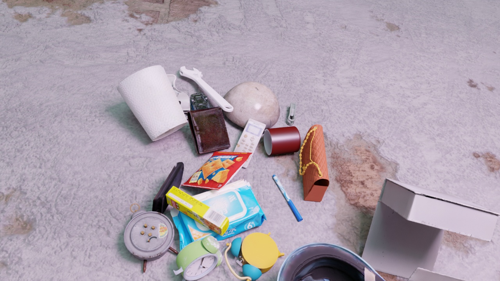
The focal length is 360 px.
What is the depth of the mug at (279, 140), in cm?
100.1
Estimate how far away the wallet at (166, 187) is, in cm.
83.4
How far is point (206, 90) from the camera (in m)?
1.065
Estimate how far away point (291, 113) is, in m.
1.077
